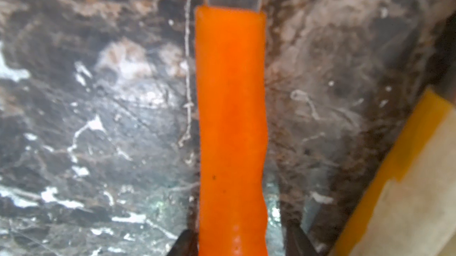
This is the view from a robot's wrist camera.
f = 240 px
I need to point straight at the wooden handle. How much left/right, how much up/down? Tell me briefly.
About 47 mm to the right and 42 mm up.
